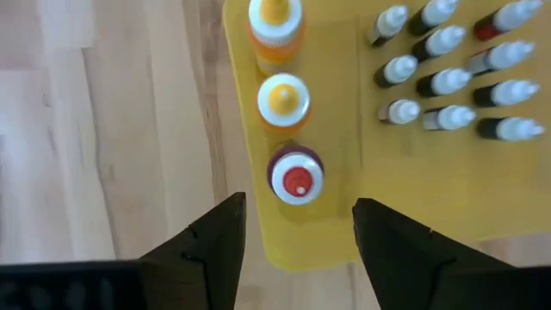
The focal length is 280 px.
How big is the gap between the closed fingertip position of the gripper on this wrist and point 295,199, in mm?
37

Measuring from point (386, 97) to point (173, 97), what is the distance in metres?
0.18

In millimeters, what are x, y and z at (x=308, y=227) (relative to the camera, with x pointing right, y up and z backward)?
(27, -62, -249)

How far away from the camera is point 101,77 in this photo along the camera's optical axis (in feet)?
0.77

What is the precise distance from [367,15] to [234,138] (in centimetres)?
15.2

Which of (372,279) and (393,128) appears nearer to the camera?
(372,279)

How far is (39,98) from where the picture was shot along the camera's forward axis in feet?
0.78

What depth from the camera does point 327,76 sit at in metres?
0.23

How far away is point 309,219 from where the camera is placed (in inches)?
9.79

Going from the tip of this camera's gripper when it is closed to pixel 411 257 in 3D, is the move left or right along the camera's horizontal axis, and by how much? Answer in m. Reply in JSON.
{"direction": "right", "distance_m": 0.023}

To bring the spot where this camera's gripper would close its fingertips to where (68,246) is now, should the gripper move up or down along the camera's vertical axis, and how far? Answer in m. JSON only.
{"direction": "down", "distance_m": 0.062}

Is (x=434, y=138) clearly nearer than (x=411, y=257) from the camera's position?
No

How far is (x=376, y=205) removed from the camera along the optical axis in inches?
3.68

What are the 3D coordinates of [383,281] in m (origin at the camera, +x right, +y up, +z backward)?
(0.031, -0.036, -0.081)

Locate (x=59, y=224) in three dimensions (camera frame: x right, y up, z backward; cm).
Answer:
(-19.7, -6.0, -25.0)

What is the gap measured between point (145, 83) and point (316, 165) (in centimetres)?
17.4

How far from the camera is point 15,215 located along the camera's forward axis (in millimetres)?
249

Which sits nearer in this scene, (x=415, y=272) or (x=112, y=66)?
(x=415, y=272)

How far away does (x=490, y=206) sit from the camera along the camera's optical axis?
0.25 meters

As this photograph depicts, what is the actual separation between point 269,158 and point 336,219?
81 millimetres

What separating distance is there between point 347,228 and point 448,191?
0.312ft

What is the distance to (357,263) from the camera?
0.830 feet

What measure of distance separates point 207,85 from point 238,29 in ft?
0.17

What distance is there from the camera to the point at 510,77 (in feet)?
0.77

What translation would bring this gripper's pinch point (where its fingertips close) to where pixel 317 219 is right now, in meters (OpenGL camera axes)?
(0.025, -0.036, -0.139)
